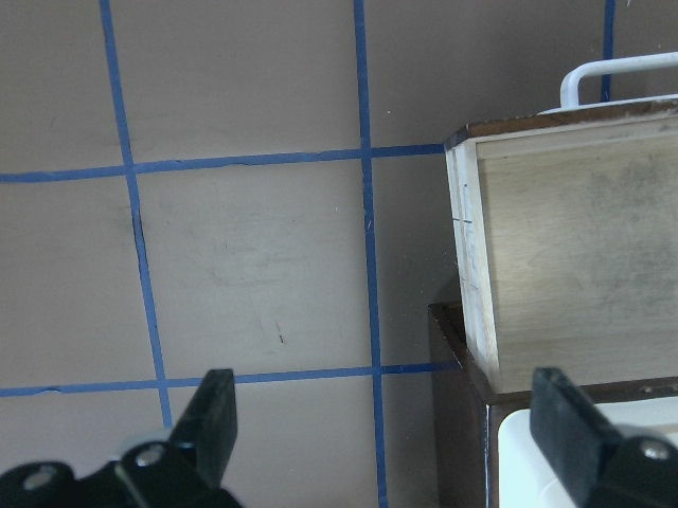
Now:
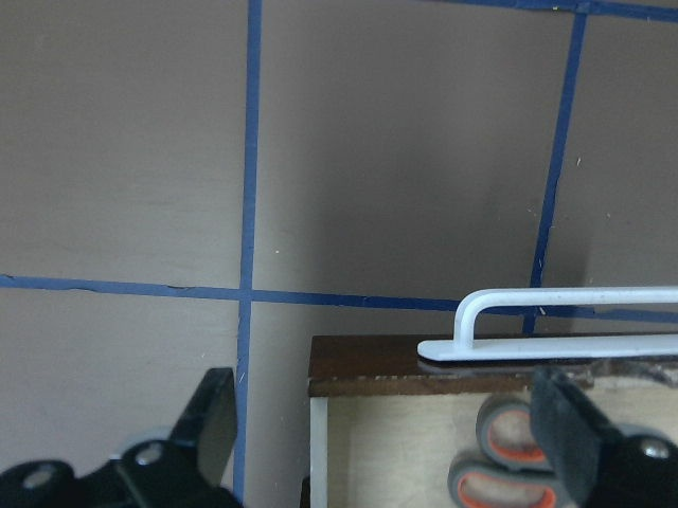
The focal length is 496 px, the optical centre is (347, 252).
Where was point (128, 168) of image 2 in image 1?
[265, 58]
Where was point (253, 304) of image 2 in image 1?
[373, 160]
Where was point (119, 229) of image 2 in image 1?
[261, 109]
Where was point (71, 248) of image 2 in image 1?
[225, 130]
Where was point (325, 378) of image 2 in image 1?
[479, 123]
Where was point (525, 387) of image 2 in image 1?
[627, 112]
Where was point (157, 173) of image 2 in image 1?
[288, 58]
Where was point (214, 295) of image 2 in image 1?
[341, 156]
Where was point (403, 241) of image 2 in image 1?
[490, 90]
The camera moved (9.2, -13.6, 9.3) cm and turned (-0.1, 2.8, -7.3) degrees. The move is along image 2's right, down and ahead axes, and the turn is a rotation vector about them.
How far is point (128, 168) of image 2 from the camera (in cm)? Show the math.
Match in image 1: (265, 58)
Lens distortion: small
Without the rotation = (265, 58) rotated by (0.1, -2.8, 7.3) degrees = (266, 45)
Disparity in x = 266 − 128 = 138 px
Pixels from centre = 266 − 347 = -81 px
Depth = (focal length × move right − pixels from centre × move ahead) / disparity = (496 × 9.2 − (-81) × 9.3) / 138 = (4563.2 − (-753.3)) / 138 = 5316.5 / 138 = 38.5 cm
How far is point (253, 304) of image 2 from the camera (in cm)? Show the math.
Match in image 1: (373, 160)
Lens distortion: small
Without the rotation = (373, 160) rotated by (0.1, -2.8, 7.3) degrees = (360, 162)
Disparity in y = 162 − 304 = -142 px
Pixels from centre = 162 − 252 = -90 px
Depth = (focal length × move down − pixels from centre × move ahead) / disparity = (496 × (-13.6) − (-90) × 9.3) / (-142) = (-6745.6 − (-837)) / (-142) = -5908.6 / (-142) = 41.6 cm
